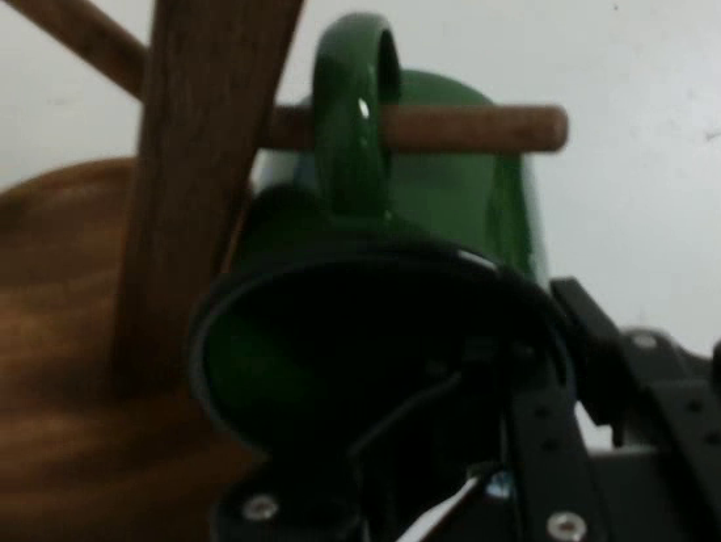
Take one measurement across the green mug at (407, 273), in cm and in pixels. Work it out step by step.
Physical size ≈ 6.2 cm
Edge pixels: (254, 203), (521, 325)
Apparent size = √((521 − 254)² + (325 − 203)²) = 294 px
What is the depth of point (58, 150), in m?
0.288
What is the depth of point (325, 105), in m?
0.150
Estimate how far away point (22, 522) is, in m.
0.214
